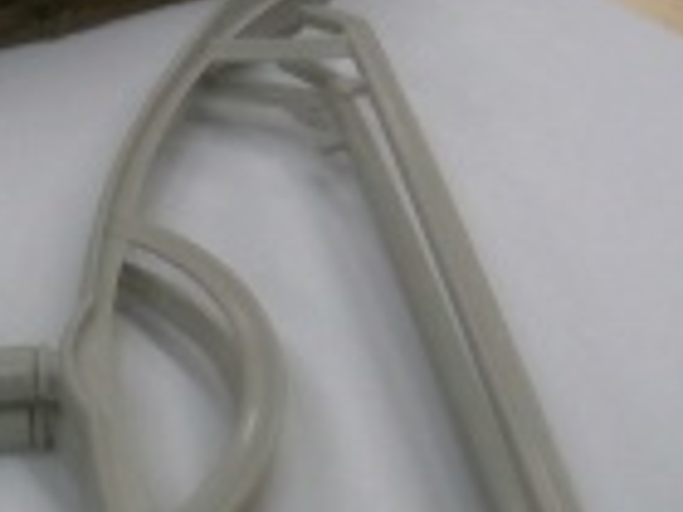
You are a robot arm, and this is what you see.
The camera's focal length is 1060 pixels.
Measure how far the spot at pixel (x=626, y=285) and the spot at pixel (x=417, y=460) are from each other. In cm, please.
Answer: 10.9 cm.
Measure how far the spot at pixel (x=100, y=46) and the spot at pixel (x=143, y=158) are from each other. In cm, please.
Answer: 10.2 cm.
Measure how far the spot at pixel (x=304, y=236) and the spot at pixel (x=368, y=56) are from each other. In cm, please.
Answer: 7.8 cm.
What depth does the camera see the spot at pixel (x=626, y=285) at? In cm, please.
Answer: 33.5 cm.
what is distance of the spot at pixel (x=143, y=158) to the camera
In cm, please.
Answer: 32.5 cm.
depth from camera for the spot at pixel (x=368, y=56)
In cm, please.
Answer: 37.3 cm.
